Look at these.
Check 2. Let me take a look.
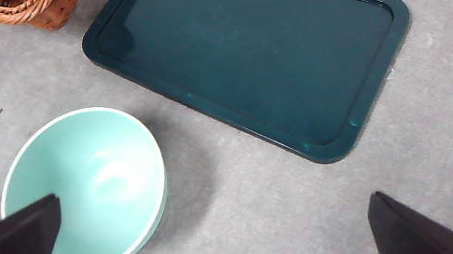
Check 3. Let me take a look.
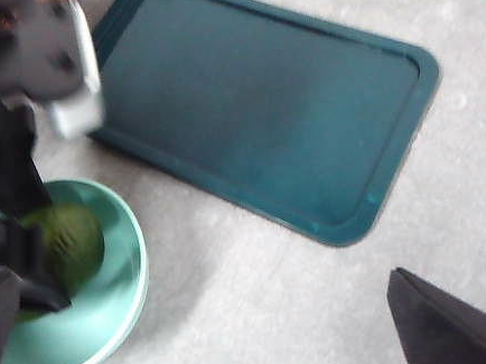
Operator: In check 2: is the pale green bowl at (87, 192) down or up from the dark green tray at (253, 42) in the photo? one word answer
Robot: Down.
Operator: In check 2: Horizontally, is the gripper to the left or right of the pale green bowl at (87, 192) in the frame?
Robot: Right.
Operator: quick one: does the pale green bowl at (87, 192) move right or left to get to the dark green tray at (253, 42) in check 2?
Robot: Right.
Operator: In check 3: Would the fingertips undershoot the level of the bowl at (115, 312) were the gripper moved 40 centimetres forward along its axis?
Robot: No.
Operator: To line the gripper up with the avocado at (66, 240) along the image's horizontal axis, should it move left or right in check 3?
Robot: Left.
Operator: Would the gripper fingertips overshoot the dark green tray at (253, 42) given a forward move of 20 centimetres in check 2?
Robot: No.
